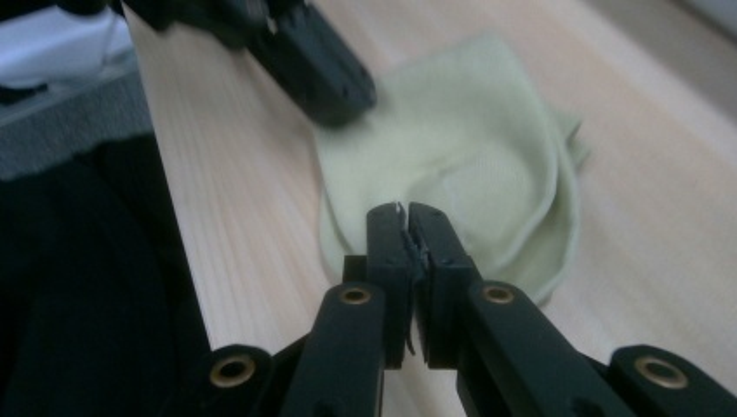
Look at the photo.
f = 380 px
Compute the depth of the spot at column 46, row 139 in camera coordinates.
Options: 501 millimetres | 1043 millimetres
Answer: 1043 millimetres
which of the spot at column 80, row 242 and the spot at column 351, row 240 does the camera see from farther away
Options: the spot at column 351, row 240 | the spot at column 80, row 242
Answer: the spot at column 80, row 242
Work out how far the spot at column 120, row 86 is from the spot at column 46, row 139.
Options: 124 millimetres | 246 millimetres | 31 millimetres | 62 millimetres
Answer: 246 millimetres
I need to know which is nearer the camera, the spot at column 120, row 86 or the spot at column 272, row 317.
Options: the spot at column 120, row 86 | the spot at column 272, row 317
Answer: the spot at column 272, row 317
